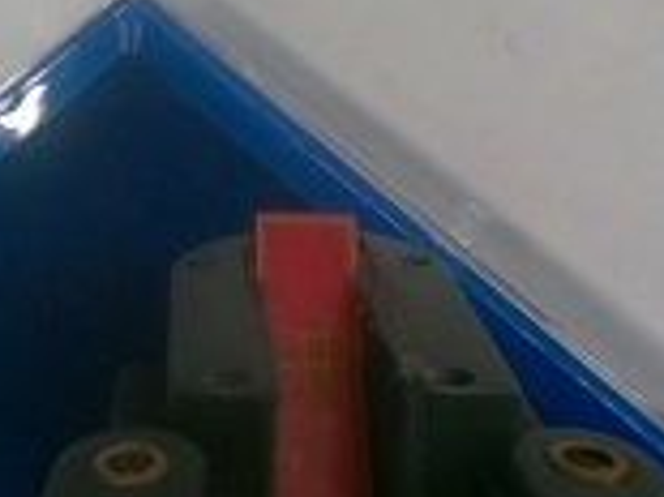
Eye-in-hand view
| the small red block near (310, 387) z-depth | 0.09 meters |
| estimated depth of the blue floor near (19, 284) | 0.13 meters |
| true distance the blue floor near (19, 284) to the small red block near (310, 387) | 0.06 meters |
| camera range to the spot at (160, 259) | 0.14 meters |
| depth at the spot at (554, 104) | 0.17 meters |
